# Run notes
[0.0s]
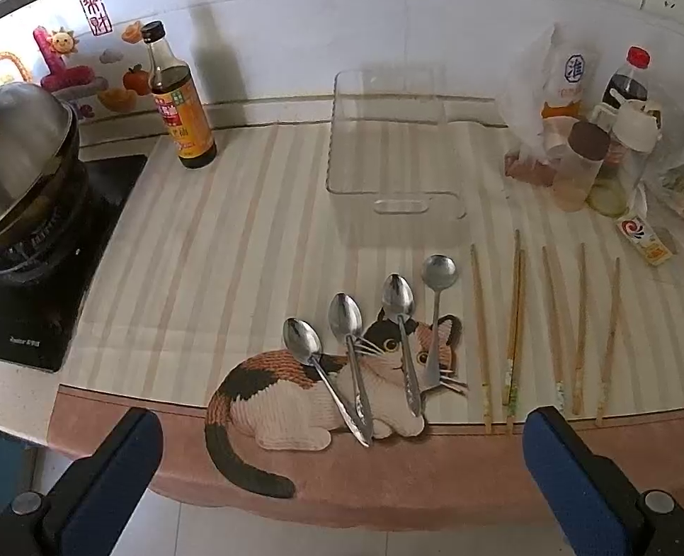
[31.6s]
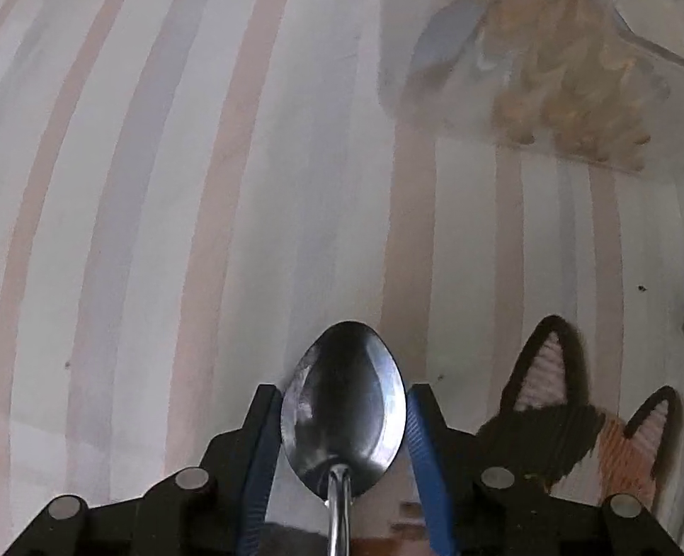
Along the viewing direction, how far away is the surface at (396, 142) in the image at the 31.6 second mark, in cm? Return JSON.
{"value_cm": 16.4}
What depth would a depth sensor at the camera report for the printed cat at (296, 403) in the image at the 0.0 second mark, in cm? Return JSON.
{"value_cm": 42.6}
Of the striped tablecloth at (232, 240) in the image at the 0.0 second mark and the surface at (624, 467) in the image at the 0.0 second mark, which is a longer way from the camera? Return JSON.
{"value": "striped tablecloth at (232, 240) in the image at the 0.0 second mark"}
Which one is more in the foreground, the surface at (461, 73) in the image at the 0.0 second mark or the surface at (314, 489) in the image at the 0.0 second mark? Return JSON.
{"value": "surface at (314, 489) in the image at the 0.0 second mark"}
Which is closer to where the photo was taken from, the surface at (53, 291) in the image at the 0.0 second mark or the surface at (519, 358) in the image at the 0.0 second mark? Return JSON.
{"value": "surface at (519, 358) in the image at the 0.0 second mark"}
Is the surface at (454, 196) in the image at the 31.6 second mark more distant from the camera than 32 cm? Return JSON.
{"value": false}
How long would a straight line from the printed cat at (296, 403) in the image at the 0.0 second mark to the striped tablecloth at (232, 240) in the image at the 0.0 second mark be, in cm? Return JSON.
{"value_cm": 23.3}
